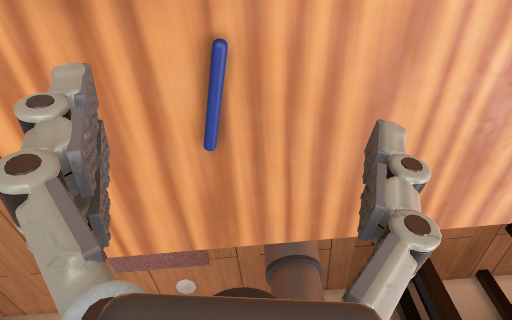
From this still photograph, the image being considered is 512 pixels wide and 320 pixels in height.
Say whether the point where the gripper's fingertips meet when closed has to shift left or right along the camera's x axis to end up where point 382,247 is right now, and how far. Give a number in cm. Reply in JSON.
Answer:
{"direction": "right", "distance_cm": 4.2}

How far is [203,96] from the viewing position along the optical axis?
12.58 inches

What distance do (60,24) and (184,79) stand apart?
109 mm

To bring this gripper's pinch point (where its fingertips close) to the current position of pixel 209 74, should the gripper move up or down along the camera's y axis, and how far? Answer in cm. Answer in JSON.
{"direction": "up", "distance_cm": 6.2}

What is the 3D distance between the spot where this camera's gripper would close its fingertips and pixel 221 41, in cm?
15.8

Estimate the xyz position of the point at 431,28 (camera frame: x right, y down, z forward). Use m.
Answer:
(0.155, -0.116, 0.288)

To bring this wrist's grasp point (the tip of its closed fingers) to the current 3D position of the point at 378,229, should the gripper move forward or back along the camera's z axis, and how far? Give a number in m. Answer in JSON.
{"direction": "back", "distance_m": 0.035}

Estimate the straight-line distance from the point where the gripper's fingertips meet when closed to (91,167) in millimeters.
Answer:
65

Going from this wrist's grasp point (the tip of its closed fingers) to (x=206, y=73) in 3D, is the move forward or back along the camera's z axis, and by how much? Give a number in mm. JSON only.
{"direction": "forward", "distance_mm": 160}

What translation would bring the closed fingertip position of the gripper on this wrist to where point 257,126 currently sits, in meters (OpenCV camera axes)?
(0.009, -0.019, 0.200)

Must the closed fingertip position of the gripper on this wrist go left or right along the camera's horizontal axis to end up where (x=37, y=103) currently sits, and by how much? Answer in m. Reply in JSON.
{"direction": "left", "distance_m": 0.060}

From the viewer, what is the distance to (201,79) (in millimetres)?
308

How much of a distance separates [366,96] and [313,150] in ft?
0.27

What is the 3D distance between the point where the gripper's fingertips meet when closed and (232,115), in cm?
19.3

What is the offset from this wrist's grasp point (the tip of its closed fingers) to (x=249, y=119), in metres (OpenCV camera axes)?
(0.000, -0.026, 0.194)

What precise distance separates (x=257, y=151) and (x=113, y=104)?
0.511ft

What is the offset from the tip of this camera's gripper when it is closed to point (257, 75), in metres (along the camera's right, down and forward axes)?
(0.008, -0.064, 0.163)

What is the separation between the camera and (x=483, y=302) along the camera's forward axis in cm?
195.1

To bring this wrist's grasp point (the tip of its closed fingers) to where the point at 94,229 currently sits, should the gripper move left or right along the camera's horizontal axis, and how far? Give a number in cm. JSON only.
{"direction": "left", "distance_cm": 4.6}

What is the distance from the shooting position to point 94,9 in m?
0.27
